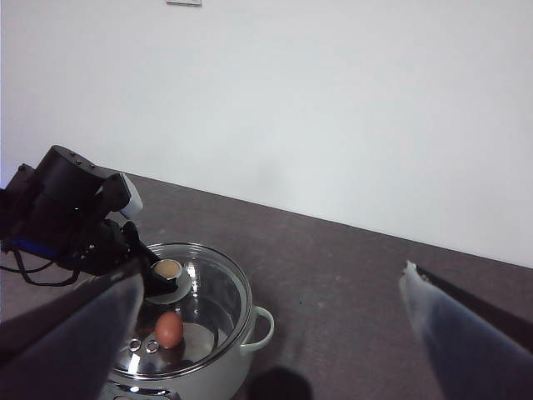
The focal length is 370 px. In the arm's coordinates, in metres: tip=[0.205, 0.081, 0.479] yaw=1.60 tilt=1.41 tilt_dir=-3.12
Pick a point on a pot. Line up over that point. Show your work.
Pot: pixel (206, 368)
Spot straight below the gripper: below the image
Error right in the image ≈ -0.048 m
Error up in the image ≈ 0.192 m
Image right, in the arm's axes = (cos(yaw), sin(yaw)) = (cos(1.60), sin(1.60)) = (-0.029, 1.000)
Image up, in the arm's axes = (-sin(yaw), cos(yaw)) = (-1.000, -0.029)
Move = error right · image right + error up · image up = -0.048 · (-0.029, 1.000) + 0.192 · (-1.000, -0.029) = (-0.191, -0.054) m
Goal = tip + move = (0.205, 0.081) + (-0.191, -0.054) = (0.014, 0.027) m
Distance to move = √((-0.191)² + (-0.054)²) = 0.198 m
Already lined up (within 0.02 m)? 0.198 ≥ 0.02, so no
